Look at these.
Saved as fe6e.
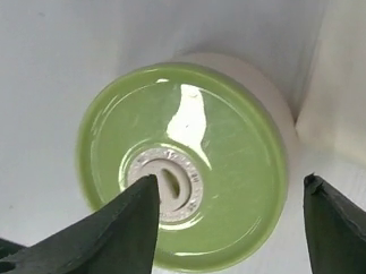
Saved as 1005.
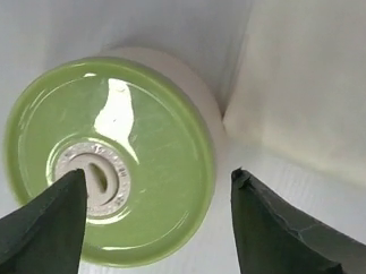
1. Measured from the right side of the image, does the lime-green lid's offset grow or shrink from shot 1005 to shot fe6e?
shrink
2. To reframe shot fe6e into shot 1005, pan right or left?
right
